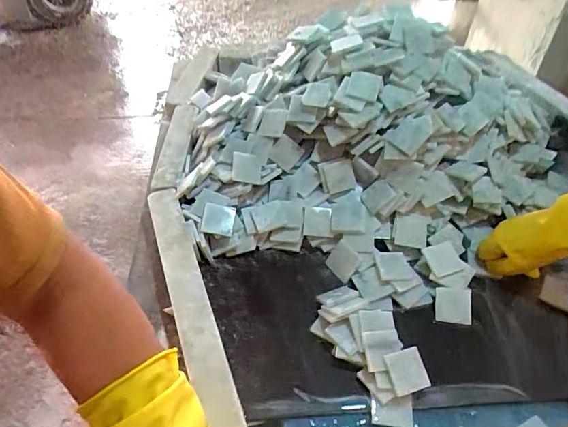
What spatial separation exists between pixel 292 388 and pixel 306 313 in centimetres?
10.8

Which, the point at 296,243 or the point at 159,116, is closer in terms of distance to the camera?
the point at 296,243

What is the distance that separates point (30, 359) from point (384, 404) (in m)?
1.182

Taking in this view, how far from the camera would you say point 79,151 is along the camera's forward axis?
68.49 inches

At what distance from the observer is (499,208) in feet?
2.177

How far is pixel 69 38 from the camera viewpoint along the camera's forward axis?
1822 mm

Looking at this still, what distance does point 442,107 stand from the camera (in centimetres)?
65.4

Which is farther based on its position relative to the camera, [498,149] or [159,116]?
[159,116]

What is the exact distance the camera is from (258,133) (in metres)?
0.713

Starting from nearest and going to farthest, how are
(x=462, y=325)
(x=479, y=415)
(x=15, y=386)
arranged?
(x=479, y=415) → (x=462, y=325) → (x=15, y=386)

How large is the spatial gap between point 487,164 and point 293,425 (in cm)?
47.8

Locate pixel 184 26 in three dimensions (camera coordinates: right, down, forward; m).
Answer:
(-0.370, -0.694, 1.584)

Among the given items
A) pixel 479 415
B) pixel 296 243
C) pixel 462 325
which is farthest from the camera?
pixel 296 243

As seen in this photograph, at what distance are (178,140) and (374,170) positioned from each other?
36.3 centimetres

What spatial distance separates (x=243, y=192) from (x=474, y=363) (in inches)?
16.78

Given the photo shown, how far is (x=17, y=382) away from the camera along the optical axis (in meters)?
1.250

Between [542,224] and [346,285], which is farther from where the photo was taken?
[346,285]

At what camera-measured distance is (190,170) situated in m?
0.730

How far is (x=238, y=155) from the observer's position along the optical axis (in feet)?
2.275

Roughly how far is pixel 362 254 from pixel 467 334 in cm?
18.5

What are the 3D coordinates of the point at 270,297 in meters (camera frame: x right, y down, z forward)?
(-0.020, 0.127, 0.645)

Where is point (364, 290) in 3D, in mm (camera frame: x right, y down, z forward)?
(119, 114, 637)

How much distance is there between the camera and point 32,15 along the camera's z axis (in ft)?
5.947
